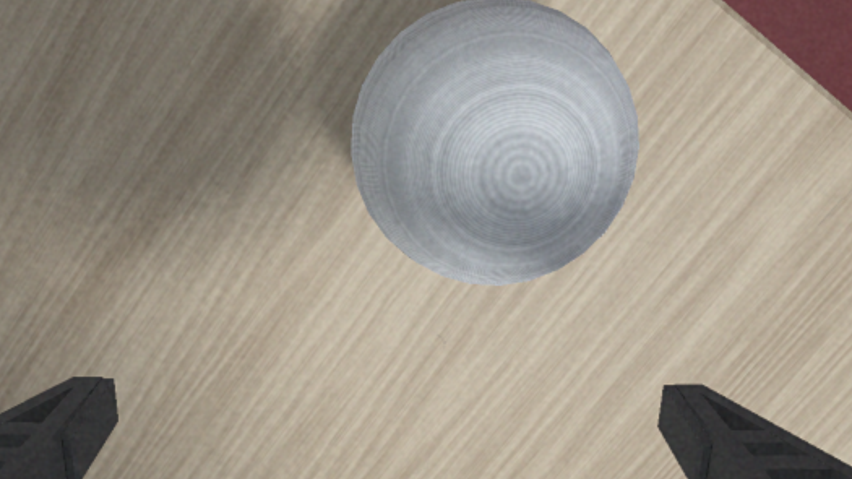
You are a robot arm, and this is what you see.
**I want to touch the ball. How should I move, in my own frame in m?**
0.017 right, 0.037 up and 0.020 forward

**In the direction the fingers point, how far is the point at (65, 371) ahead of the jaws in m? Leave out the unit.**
0.069

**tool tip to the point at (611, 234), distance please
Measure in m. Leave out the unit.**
0.095

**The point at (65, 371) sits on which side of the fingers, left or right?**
left

